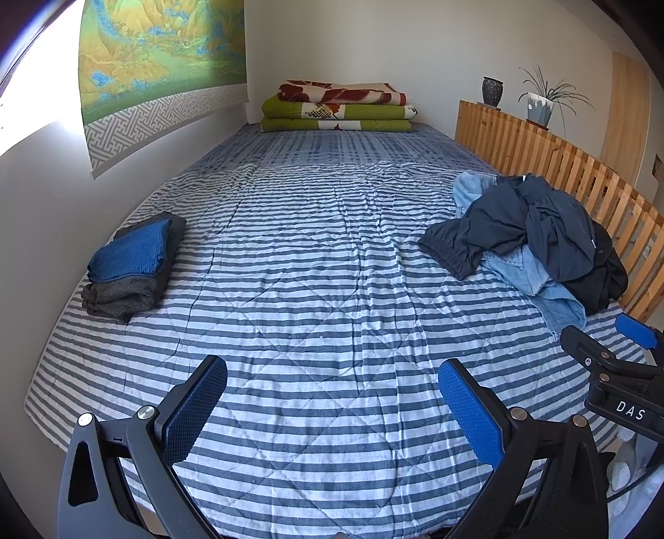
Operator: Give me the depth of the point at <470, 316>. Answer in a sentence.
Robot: It's 385 mm away.
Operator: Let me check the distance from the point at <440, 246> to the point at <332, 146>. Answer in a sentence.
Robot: I get 899 mm.
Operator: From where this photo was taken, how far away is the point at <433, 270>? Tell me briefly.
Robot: Depth: 467 mm.
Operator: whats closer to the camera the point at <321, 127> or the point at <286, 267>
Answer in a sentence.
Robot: The point at <286, 267> is nearer.
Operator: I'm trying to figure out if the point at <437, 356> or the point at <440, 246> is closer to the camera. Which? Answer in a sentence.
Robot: The nearer one is the point at <437, 356>.
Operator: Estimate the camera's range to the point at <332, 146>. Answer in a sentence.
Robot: It's about 1127 mm away.
